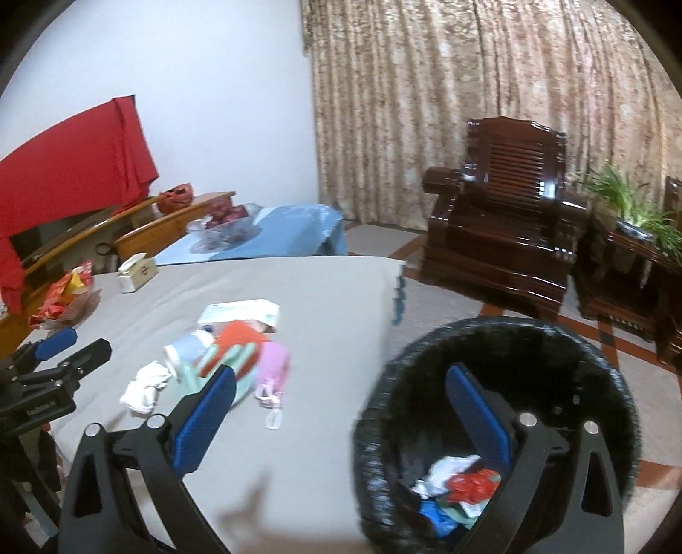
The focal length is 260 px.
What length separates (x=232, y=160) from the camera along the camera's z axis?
1.785 metres

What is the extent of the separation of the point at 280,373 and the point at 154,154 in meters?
1.859

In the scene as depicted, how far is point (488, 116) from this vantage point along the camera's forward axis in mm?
1308

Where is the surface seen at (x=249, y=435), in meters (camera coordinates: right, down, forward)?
(-0.098, 0.155, 0.238)

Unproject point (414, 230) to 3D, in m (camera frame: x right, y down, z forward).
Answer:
(0.640, -0.525, 2.187)

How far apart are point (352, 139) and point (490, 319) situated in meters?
2.333

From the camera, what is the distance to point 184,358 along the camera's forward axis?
299mm

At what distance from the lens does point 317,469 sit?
0.205m

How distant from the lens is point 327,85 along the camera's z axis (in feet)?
6.540

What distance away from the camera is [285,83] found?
1.866m

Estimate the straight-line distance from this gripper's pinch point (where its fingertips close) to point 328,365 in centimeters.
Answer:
20.3

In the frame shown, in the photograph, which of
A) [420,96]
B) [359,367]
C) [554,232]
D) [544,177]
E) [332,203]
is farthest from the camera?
[332,203]

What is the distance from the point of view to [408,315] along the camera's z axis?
1199 millimetres

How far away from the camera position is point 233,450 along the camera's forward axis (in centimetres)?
22.1

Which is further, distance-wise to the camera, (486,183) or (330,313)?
(486,183)

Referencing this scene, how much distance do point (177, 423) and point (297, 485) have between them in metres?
0.185

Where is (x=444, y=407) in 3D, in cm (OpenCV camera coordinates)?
(14.8, 16.7, 32.9)

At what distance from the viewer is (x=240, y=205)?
0.806m

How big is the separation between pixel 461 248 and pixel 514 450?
50.29 inches

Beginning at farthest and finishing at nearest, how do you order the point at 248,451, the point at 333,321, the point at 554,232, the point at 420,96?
1. the point at 420,96
2. the point at 554,232
3. the point at 333,321
4. the point at 248,451

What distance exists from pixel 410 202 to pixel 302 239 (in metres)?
1.592

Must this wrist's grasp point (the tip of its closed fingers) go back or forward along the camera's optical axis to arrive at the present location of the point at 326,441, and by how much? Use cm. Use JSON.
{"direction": "forward", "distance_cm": 10.2}

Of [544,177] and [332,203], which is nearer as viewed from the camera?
[544,177]

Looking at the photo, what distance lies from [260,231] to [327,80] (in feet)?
7.111

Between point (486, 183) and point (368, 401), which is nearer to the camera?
point (368, 401)

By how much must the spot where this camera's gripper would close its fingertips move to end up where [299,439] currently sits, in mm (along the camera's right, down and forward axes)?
(-43, 115, 106)

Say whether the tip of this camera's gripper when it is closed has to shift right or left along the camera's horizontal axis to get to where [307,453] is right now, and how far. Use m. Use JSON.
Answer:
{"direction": "left", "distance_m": 0.034}
